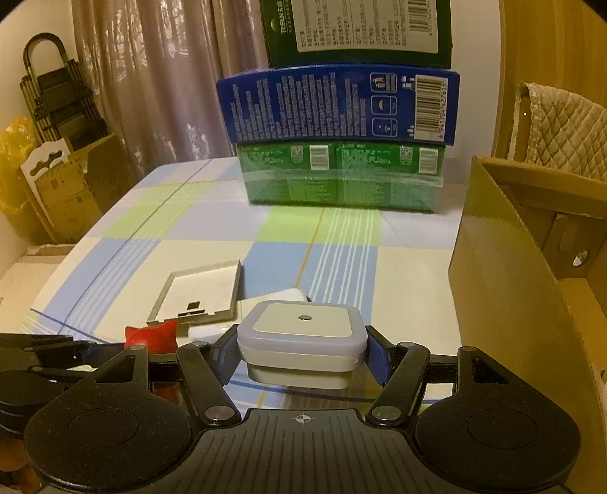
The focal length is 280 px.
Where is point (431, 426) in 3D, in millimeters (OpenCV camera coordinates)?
(28, 35, 50)

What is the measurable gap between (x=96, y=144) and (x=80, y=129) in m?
0.746

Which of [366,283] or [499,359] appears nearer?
[499,359]

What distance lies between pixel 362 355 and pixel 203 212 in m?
0.364

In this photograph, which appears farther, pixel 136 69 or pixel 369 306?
pixel 136 69

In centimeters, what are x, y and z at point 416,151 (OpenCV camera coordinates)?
(13.1, -12.8, 29.3)

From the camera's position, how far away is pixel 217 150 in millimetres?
1403

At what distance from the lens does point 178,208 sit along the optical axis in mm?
430

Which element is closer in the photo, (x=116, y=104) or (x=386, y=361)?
(x=386, y=361)

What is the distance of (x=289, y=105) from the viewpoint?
0.290 m

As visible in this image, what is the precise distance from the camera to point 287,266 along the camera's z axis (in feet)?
0.989

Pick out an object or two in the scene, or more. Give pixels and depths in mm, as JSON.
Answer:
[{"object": "white plug-in night light", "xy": [304, 338], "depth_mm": 109}, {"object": "cardboard box", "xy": [524, 274], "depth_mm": 111}]

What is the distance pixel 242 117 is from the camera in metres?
0.310

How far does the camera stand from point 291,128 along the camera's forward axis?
0.310m

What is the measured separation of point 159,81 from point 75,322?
4.667ft

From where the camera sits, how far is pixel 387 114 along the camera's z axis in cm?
27.2

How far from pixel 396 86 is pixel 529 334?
26.4 cm

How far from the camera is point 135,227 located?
408 mm
